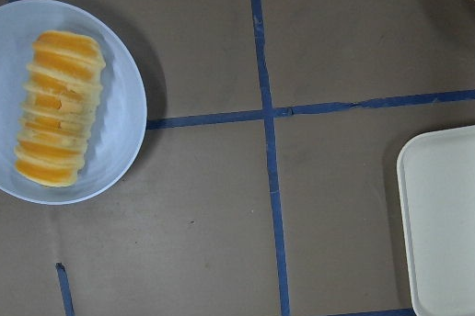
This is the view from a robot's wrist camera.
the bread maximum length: 14.8 centimetres
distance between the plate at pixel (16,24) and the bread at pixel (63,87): 9.2 centimetres
